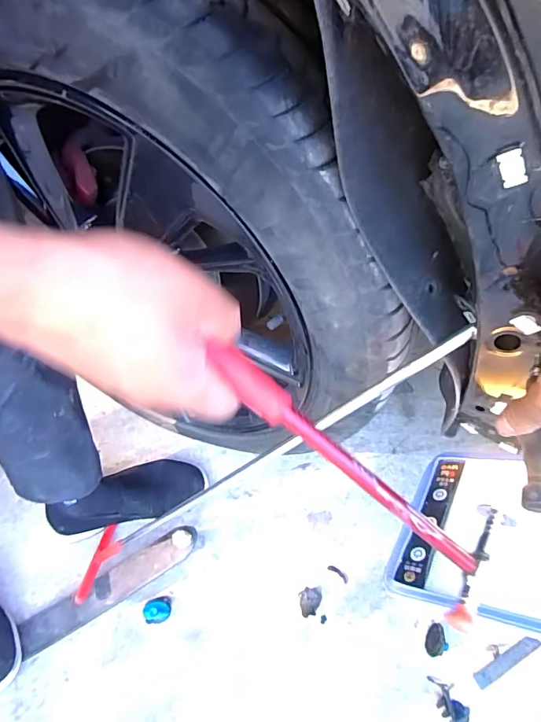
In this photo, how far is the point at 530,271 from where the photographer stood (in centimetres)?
30.9

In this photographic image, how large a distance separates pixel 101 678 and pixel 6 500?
1.084 ft

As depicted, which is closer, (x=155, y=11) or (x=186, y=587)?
(x=155, y=11)

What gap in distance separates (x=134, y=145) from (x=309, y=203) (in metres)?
0.16

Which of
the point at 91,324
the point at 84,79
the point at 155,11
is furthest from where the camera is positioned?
the point at 84,79

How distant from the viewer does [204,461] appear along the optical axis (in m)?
0.84

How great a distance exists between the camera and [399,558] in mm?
438

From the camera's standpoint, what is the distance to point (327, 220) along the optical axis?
366mm

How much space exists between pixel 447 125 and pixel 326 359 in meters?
0.26

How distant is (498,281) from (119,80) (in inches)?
12.24

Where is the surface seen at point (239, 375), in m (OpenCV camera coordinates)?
(-0.017, 0.008, 0.256)

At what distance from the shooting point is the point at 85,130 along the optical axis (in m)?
0.56

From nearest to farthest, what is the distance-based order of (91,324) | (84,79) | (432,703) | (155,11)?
(91,324), (155,11), (84,79), (432,703)

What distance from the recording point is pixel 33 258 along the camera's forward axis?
180mm

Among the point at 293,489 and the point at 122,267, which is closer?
the point at 122,267

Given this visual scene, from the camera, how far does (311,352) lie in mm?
488

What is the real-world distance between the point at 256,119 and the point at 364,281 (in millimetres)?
154

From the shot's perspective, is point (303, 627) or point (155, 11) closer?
point (155, 11)

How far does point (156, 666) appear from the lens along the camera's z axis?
682 millimetres

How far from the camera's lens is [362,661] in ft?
2.28

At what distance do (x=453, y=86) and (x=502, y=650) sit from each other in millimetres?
793

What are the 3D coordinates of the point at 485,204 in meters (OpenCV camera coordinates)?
(0.133, -0.097, 0.287)

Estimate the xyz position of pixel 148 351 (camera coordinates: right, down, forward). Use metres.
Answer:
(-0.054, -0.004, 0.206)
